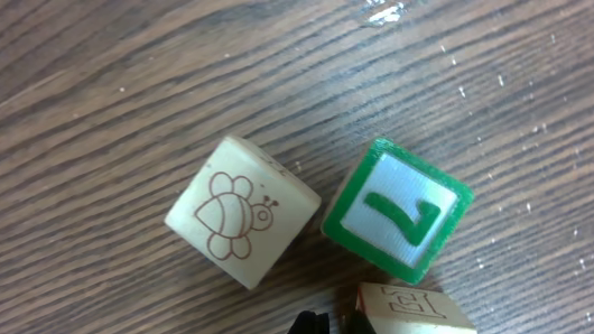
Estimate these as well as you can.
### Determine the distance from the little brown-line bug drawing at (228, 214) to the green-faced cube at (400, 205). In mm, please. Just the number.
45

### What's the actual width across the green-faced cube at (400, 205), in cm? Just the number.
3.0

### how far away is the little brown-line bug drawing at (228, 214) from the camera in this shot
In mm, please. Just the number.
95

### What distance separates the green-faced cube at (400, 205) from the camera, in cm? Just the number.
9.4

